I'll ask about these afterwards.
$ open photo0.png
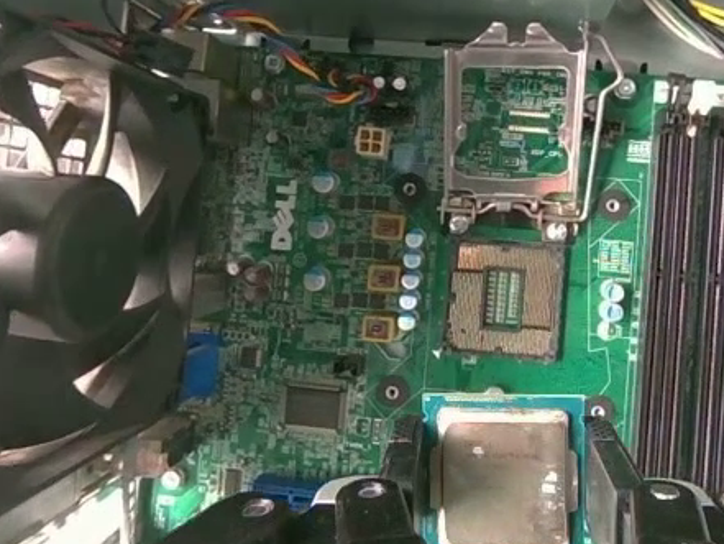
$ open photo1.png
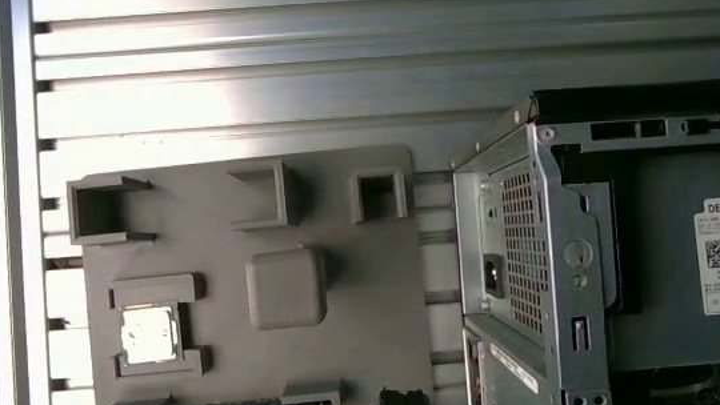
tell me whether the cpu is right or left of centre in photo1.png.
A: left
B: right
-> A
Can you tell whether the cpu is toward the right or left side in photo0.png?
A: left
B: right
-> B
